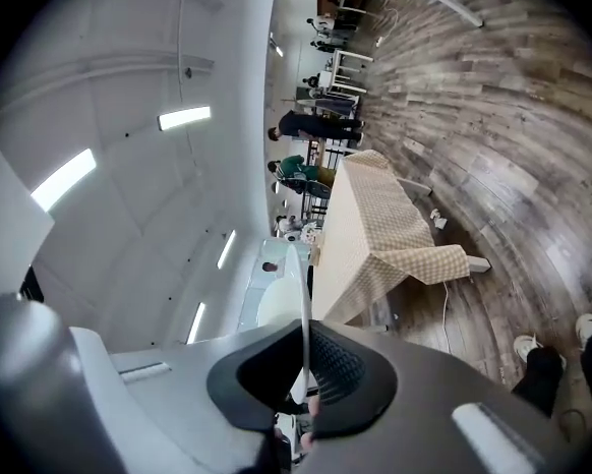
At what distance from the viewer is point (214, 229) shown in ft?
14.44

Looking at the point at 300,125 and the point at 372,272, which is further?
the point at 300,125

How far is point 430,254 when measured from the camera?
0.34 metres

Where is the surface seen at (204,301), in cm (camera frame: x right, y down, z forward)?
(-246.1, 170.1, 364.2)

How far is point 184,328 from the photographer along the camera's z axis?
110.68 inches

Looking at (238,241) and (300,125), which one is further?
(238,241)

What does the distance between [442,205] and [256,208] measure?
472.4cm

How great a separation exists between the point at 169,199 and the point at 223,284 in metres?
2.62

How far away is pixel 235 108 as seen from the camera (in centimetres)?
288.8

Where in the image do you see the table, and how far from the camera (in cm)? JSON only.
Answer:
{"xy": [373, 234], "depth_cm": 43.5}

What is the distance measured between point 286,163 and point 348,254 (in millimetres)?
2189

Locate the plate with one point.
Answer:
(305, 315)

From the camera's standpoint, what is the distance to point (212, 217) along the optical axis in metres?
4.34

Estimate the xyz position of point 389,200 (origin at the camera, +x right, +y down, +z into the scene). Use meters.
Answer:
(0.393, -0.157, 0.579)

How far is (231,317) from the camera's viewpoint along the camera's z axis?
3556mm

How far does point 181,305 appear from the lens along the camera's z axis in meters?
2.92

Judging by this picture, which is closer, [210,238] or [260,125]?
[260,125]

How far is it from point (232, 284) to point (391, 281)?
4.47 meters

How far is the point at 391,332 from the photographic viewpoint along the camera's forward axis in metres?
1.13
